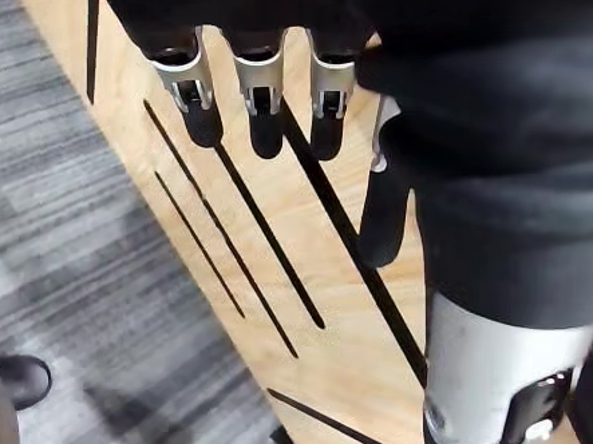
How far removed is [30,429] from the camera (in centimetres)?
61.3

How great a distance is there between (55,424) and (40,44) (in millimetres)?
644

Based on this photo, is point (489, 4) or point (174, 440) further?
point (174, 440)

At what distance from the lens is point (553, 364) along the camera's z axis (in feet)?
0.228

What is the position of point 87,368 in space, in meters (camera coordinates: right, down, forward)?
(-0.344, 0.242, 0.665)

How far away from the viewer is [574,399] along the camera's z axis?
190 mm

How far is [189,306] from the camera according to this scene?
76.0cm

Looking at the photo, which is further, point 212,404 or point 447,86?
point 212,404

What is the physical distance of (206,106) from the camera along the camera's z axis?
162 millimetres

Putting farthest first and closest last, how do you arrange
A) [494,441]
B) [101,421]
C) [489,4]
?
1. [101,421]
2. [494,441]
3. [489,4]

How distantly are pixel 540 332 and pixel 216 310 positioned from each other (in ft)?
2.402

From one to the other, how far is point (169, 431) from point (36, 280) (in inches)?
13.39

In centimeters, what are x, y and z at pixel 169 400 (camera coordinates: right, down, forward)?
(-22.8, 32.1, 71.4)

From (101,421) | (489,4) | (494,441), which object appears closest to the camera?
(489,4)

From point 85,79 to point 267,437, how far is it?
713mm

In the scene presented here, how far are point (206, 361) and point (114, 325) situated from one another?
0.177m

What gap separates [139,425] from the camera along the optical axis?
686 millimetres

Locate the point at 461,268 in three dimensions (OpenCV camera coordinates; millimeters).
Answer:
(28, 8, 67)

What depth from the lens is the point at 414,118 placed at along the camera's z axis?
63 millimetres

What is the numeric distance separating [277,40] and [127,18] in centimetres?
5.6

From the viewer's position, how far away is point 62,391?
64.3 cm

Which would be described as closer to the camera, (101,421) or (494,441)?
(494,441)

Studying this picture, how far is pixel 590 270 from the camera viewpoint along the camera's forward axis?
5.8 centimetres
